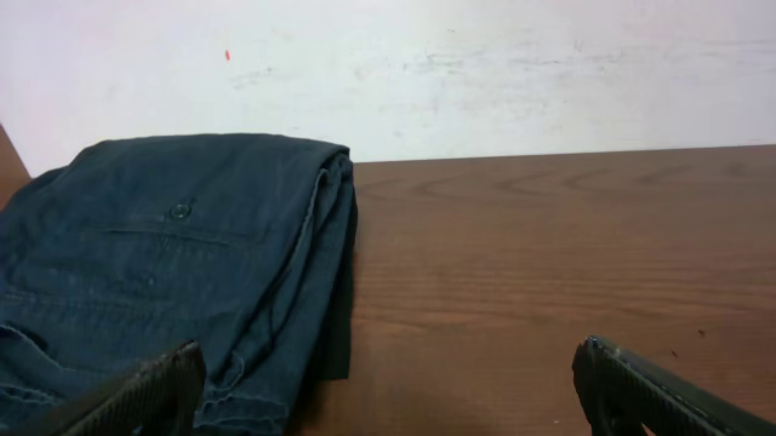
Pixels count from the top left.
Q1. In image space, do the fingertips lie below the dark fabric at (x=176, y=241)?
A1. yes

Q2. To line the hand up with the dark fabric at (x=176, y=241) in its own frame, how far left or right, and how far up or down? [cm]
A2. 14.7 left, then 6.0 down

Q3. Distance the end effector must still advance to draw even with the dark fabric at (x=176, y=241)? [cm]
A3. 16.1

